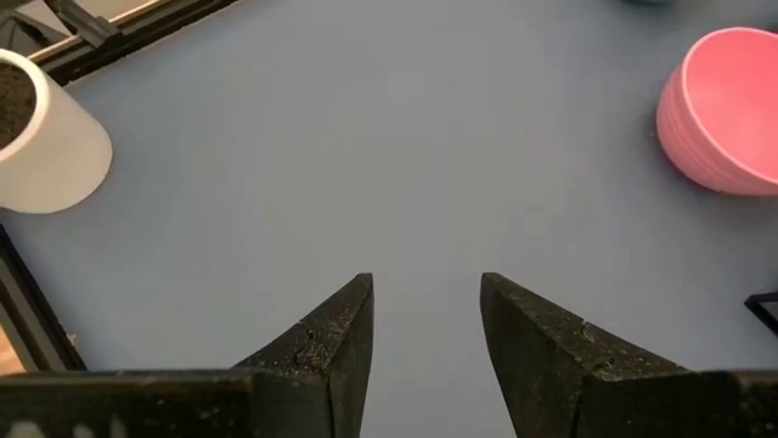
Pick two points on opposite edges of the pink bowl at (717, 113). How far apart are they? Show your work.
True span ≈ 14.2 cm
Edge pixels: (717, 31), (717, 190)
Span in pixels = 190 - 31 = 159 px
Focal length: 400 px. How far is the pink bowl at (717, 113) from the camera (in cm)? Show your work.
Distance = focal length * true span / span in pixels = 400 * 14.2 / 159 = 35.7 cm
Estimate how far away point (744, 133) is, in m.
0.376
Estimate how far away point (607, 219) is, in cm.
35.3
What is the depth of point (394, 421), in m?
0.287
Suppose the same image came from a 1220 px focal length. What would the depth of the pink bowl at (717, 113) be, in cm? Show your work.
Distance = focal length * true span / span in pixels = 1220 * 14.2 / 159 = 109.0 cm
